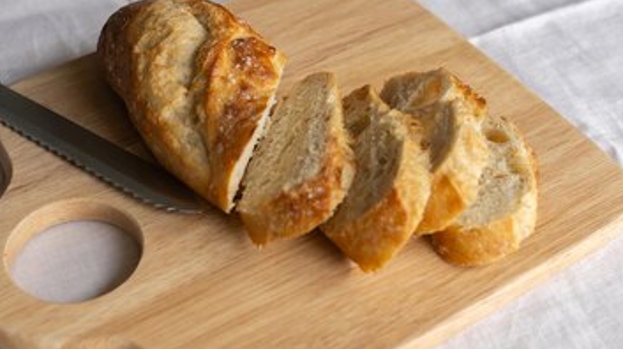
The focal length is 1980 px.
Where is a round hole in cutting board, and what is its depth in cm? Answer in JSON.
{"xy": [75, 261], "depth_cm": 100.5}
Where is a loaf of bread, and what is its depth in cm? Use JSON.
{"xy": [318, 140], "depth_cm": 101.4}
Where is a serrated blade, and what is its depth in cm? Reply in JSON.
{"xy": [83, 148], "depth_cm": 105.2}
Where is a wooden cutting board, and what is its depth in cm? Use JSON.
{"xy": [279, 291], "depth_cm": 97.1}
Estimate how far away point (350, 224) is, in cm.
97.5
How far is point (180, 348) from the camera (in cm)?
94.2
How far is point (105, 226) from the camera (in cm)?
102.9
